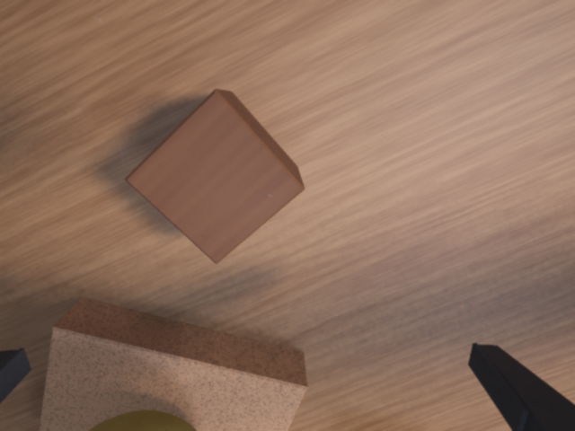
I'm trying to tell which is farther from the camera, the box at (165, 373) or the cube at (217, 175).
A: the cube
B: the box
B: the box
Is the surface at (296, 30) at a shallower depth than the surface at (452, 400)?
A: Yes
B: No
A: Yes
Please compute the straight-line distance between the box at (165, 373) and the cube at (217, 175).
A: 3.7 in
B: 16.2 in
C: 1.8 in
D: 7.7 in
A: 3.7 in
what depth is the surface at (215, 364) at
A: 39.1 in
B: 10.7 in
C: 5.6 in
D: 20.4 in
C: 5.6 in
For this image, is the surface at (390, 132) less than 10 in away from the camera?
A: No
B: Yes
B: Yes
